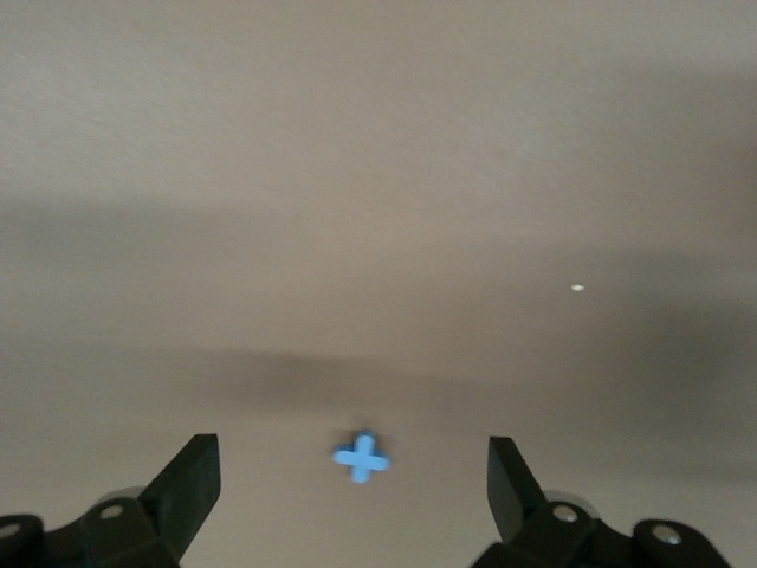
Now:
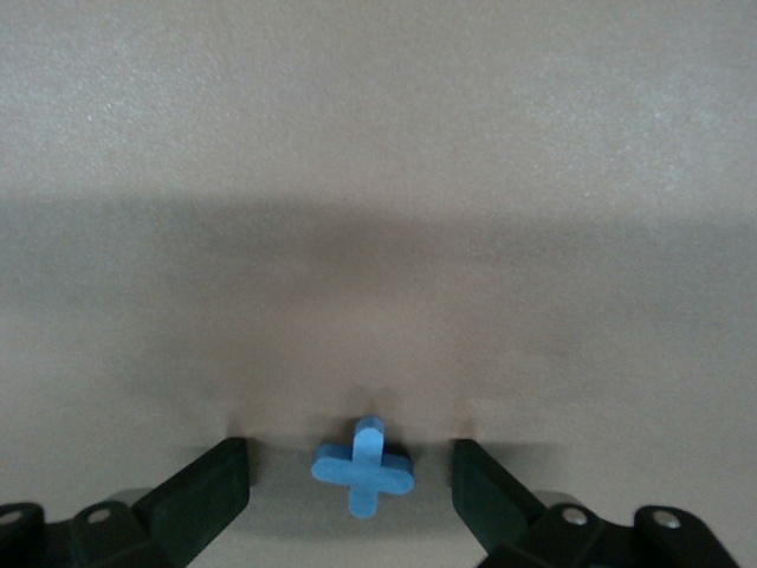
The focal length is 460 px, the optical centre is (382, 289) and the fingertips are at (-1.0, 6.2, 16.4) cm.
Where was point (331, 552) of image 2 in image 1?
[339, 502]
